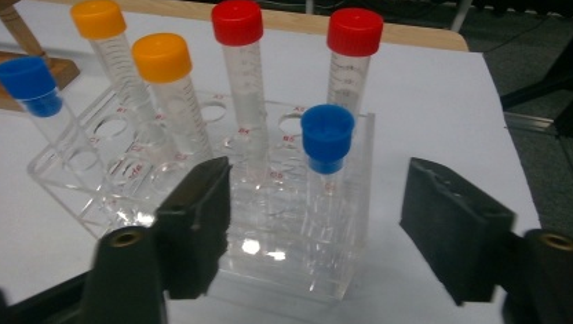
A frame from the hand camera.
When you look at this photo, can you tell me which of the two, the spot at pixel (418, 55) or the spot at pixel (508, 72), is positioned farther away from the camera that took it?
the spot at pixel (508, 72)
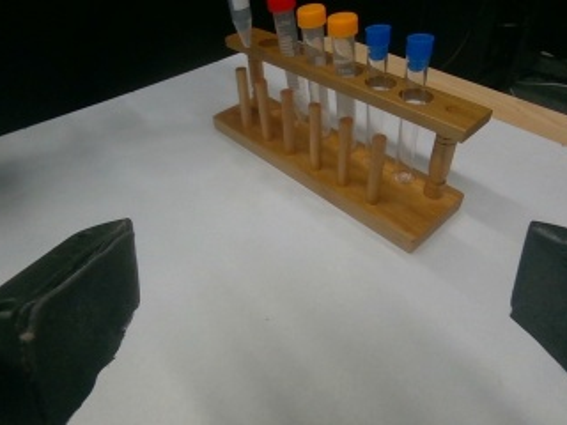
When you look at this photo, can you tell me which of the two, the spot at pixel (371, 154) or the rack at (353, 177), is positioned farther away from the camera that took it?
the rack at (353, 177)
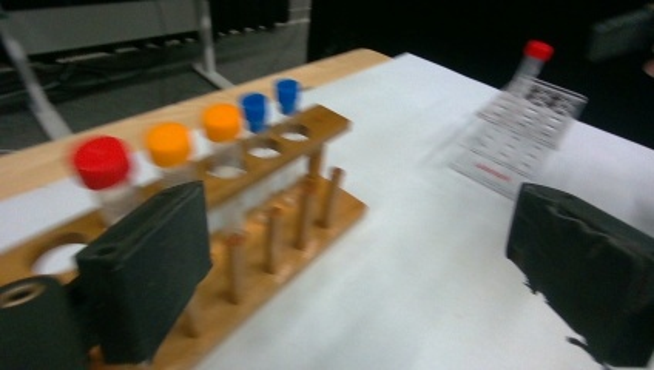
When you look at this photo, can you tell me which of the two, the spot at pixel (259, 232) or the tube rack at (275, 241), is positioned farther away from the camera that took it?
the spot at pixel (259, 232)
